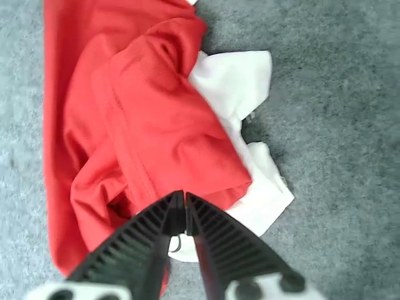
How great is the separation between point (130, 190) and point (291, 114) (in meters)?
0.15

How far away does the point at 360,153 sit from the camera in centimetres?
23.5

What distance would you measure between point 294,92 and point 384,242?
0.15 meters

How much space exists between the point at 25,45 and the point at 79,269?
262 millimetres

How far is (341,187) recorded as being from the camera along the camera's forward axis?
241mm

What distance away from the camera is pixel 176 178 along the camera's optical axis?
0.20 meters

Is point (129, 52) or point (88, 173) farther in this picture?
point (88, 173)

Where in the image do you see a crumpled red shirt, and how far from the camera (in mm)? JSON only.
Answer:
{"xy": [138, 112], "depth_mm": 187}

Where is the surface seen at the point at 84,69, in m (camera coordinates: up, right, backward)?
(0.059, -0.083, -0.205)

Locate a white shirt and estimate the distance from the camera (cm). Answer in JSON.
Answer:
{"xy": [238, 81], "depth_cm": 21.5}

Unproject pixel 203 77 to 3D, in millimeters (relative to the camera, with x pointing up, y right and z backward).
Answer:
(54, 3, -208)

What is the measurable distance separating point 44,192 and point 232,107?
209mm

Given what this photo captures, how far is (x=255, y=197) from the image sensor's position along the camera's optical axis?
0.20m

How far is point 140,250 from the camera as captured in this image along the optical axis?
9.1 cm

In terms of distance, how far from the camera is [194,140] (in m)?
0.19

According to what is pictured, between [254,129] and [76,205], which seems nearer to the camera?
[76,205]

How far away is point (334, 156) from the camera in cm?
23.9

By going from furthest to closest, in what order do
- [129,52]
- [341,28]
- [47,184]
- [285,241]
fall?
[285,241]
[341,28]
[47,184]
[129,52]

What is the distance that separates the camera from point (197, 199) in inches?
4.95
